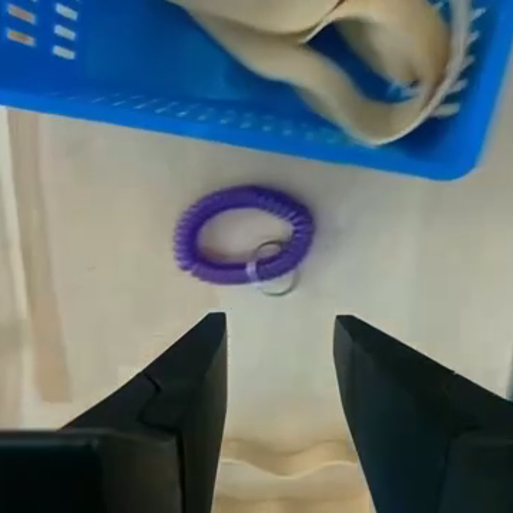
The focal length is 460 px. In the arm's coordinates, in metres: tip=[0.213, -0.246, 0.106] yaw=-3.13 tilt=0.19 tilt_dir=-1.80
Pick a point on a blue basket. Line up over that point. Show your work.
Blue basket: at (113, 61)
Going straight down, the gripper lands at: (249, 268)
Offset right in the image ~ -0.055 m
Offset up in the image ~ 0.084 m
Image right, in the arm's axes = (cos(yaw), sin(yaw)) = (cos(-3.13), sin(-3.13)) = (-1.000, -0.012)
Image up, in the arm's axes = (-sin(yaw), cos(yaw)) = (0.012, -1.000)
Move = offset right * image right + offset up * image up = -0.055 * (-1.000, -0.012) + 0.084 * (0.012, -1.000) = (0.056, -0.083) m
Target = tip + move = (0.213, -0.246) + (0.056, -0.083) = (0.269, -0.329) m
Length of the move = sqrt(0.056**2 + (-0.083)**2) = 0.100 m
Already lined up (within 0.02 m)? 0.100 >= 0.02, so no
